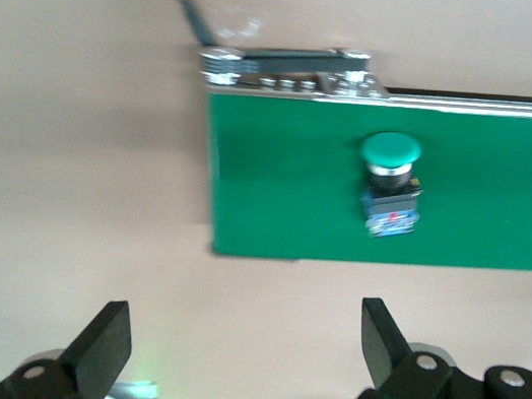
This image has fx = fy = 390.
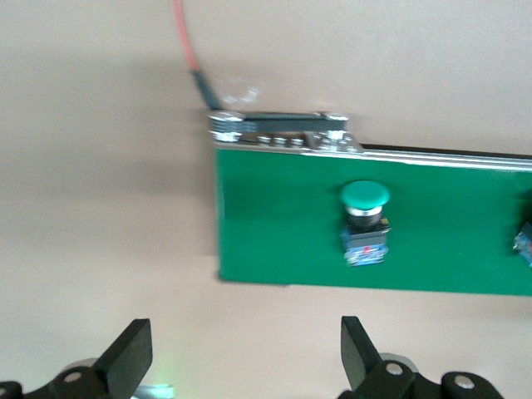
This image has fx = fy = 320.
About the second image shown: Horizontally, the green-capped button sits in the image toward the right.
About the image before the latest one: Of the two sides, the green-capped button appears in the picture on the right.
